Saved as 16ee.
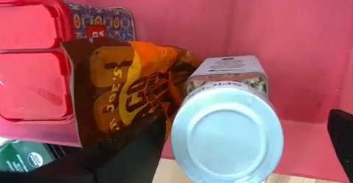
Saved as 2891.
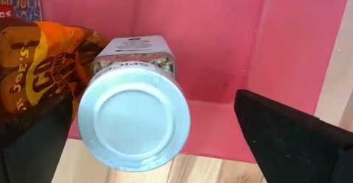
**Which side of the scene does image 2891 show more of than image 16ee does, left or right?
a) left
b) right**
b

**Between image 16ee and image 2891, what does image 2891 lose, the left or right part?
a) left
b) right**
a

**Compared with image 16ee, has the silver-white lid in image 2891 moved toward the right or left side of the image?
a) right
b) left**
b

